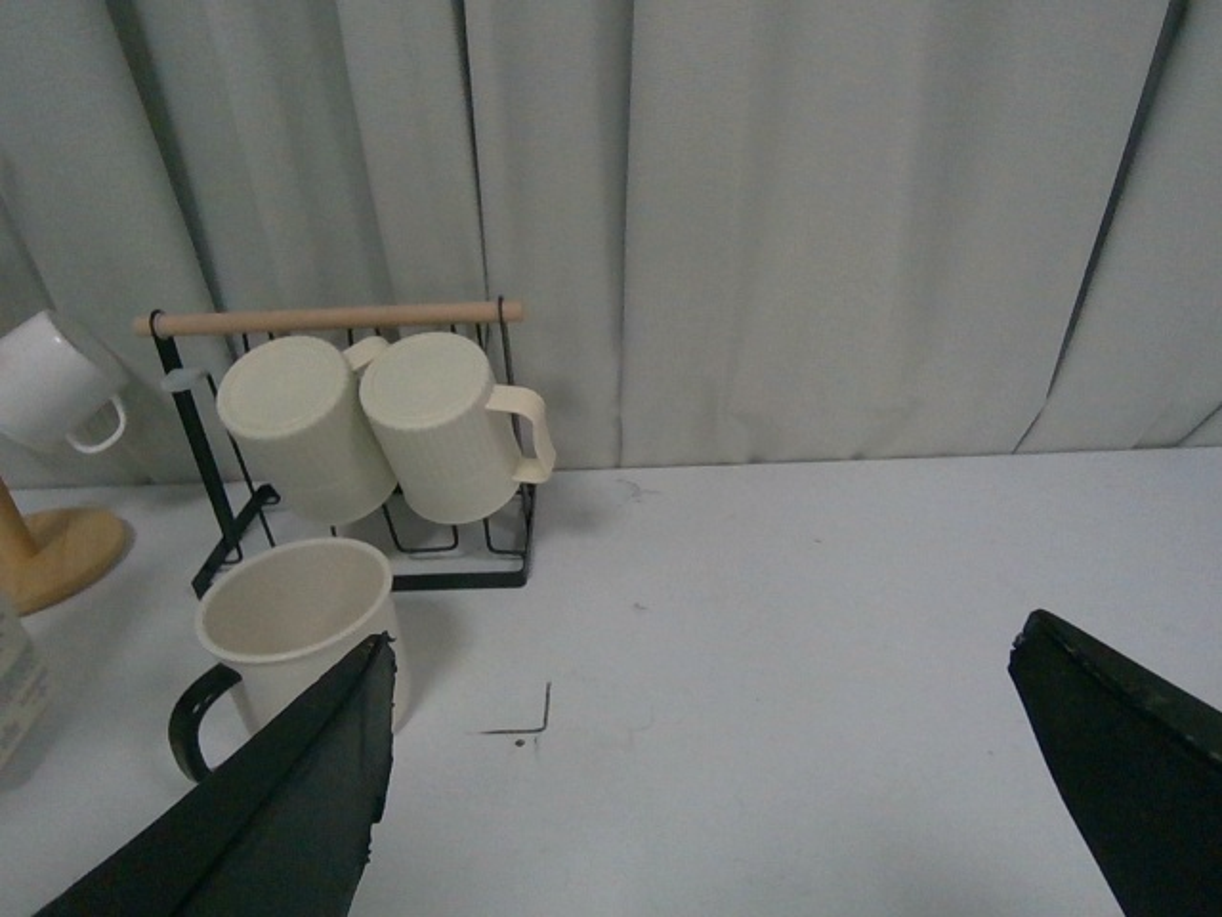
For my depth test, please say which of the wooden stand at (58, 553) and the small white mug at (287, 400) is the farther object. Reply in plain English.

The wooden stand is more distant.

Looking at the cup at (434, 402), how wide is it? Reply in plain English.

I'd put it at 8.8 centimetres.

